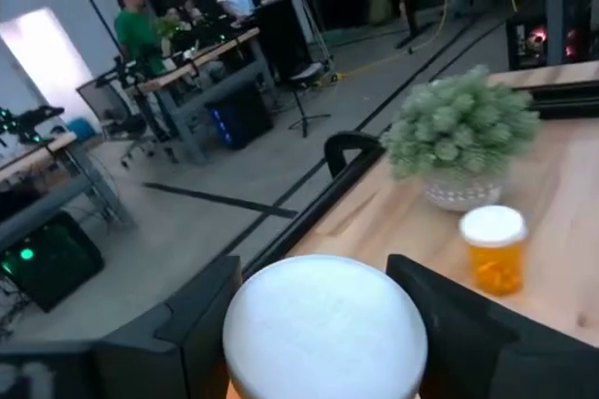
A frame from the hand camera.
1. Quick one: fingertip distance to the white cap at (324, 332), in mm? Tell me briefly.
From the end effector fingertips to the white cap at (324, 332) it is 31 mm.
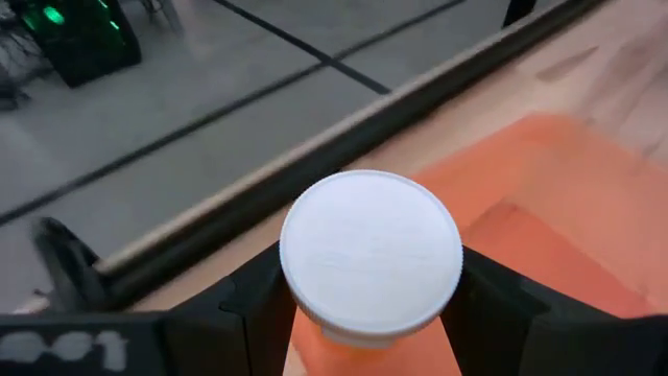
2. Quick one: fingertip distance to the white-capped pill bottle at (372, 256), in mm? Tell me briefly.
From the end effector fingertips to the white-capped pill bottle at (372, 256) it is 28 mm.
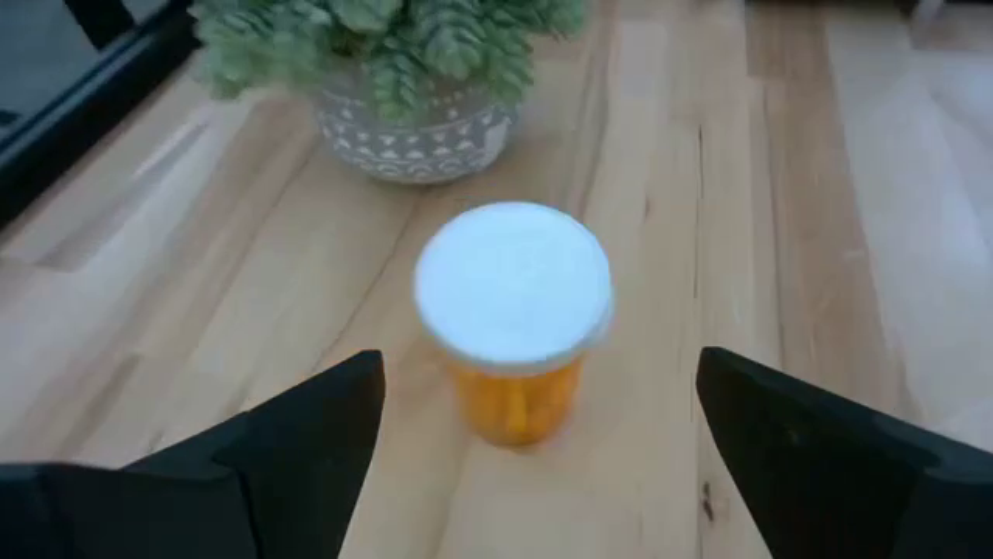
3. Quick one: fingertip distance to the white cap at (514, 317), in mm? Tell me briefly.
From the end effector fingertips to the white cap at (514, 317) it is 14 mm.
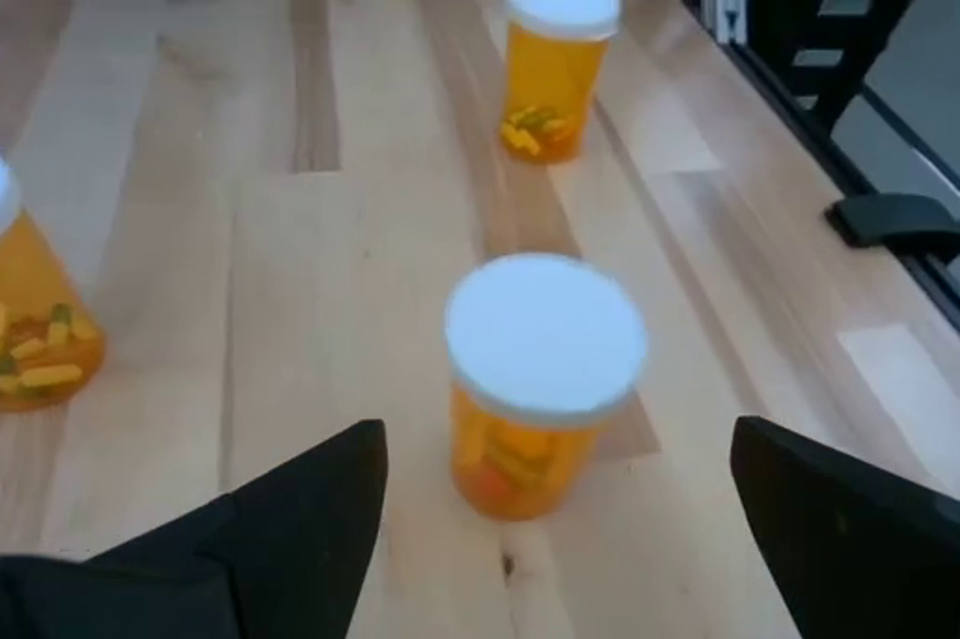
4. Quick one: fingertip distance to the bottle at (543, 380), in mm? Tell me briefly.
From the end effector fingertips to the bottle at (543, 380) it is 22 mm.
